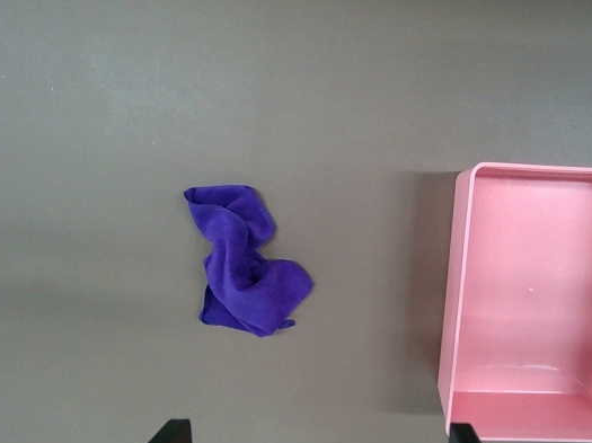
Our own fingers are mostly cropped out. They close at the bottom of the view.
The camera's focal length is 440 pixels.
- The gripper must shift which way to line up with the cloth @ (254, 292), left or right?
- It's left for the cloth @ (254, 292).
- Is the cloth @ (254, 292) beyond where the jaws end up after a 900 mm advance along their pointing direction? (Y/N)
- N.
